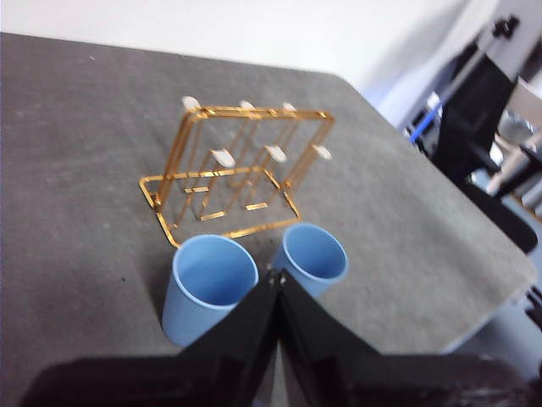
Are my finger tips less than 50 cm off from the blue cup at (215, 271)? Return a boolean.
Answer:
true
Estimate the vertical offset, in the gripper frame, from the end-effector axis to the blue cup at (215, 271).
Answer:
14.3 cm down
